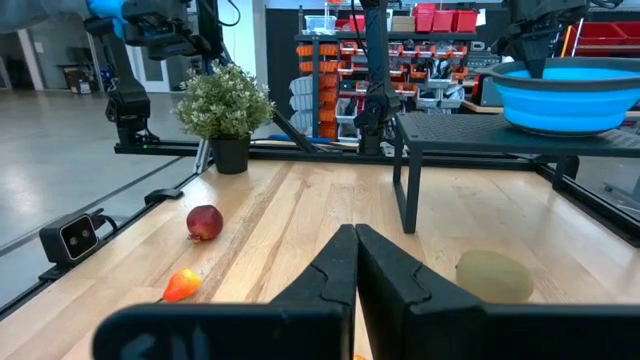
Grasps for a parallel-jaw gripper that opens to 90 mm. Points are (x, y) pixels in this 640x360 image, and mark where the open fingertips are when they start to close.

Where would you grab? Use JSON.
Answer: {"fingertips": [[162, 286], [204, 296]]}

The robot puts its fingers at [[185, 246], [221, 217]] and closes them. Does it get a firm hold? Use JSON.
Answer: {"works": true}

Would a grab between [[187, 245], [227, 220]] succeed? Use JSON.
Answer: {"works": true}

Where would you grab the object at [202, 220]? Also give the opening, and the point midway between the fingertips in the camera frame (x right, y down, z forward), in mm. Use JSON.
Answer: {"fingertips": [[179, 235], [231, 226]], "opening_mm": 67, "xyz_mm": [-158, 68, 441]}

